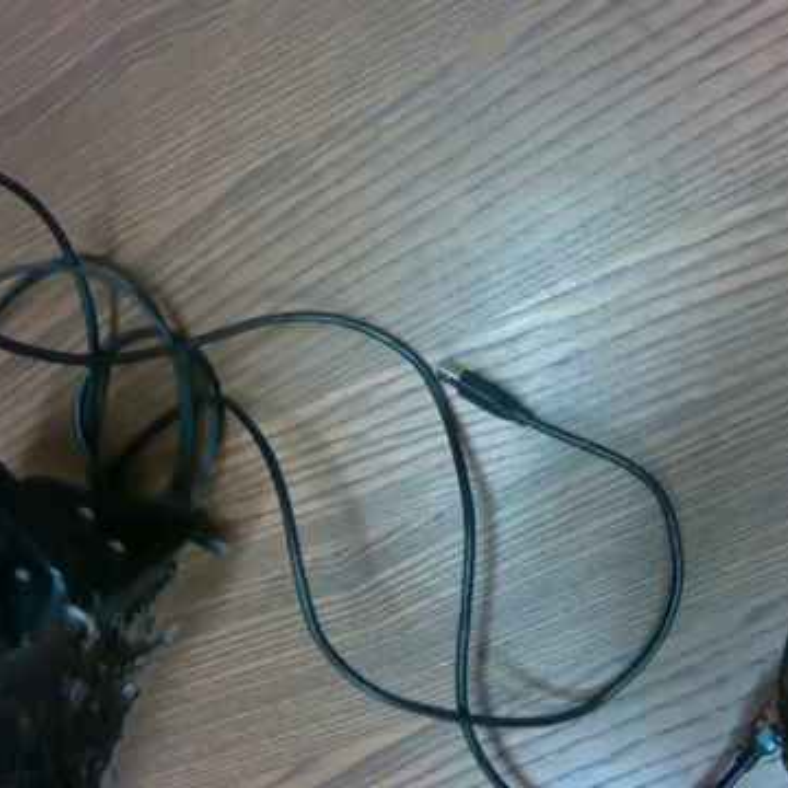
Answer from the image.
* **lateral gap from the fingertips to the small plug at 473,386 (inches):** right 0.1
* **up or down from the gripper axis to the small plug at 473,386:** down
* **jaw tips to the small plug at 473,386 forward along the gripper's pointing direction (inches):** 9.1
